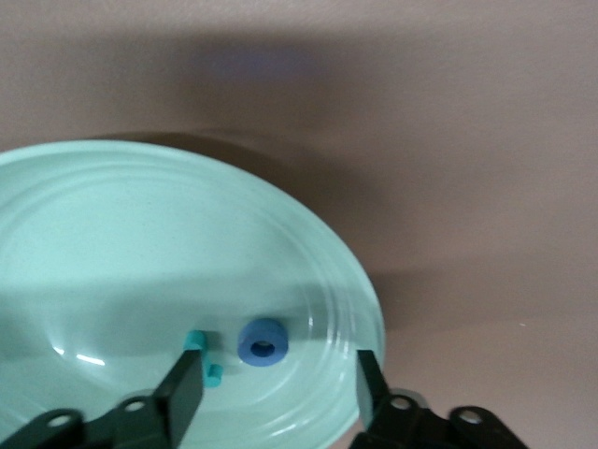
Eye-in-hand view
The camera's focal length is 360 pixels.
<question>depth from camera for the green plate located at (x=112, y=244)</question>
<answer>about 147 millimetres</answer>
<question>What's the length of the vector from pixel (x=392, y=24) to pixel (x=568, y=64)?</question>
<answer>about 70 millimetres</answer>
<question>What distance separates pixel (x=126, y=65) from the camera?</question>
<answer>about 123 millimetres</answer>
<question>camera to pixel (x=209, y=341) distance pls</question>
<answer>about 177 millimetres</answer>
